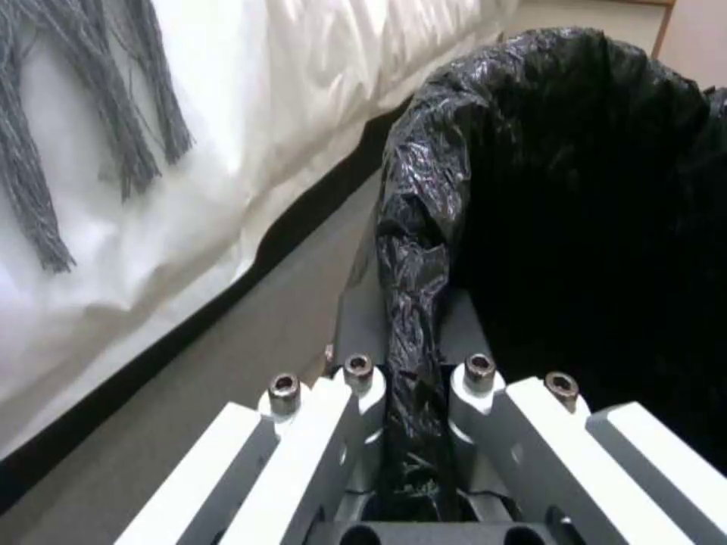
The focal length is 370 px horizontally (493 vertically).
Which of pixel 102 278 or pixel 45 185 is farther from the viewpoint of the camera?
pixel 102 278

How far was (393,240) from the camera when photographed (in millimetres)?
108

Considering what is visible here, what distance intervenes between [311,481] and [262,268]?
45.8 centimetres

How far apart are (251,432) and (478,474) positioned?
54mm

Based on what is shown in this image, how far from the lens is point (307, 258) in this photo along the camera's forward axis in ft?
1.921

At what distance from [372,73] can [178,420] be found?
43.4cm

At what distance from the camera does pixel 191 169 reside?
0.286m

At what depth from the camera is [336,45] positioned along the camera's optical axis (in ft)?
1.477

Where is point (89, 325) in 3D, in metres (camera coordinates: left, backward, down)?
(0.189, -0.252, 0.025)

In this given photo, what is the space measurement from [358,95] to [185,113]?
0.290m

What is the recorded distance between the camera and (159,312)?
31.0 cm

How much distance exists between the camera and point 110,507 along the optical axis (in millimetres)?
423

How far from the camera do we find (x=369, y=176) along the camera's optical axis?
0.740m

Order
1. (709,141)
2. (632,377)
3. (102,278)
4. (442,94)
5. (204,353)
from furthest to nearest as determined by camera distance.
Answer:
1. (204,353)
2. (102,278)
3. (632,377)
4. (709,141)
5. (442,94)

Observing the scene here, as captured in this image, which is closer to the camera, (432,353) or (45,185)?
(432,353)

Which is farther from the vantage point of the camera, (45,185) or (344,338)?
(45,185)

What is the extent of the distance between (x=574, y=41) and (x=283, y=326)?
0.503 metres

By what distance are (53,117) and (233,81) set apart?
131 millimetres

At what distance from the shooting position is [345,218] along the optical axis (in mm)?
666

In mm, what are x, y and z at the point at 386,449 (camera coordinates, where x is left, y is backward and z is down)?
(-5, -92, 32)

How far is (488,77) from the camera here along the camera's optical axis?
0.131 metres

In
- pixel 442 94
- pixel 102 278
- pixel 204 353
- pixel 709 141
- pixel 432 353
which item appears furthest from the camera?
pixel 204 353

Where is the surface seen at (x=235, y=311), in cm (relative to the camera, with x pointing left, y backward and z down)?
(17.0, -48.8, 3.5)
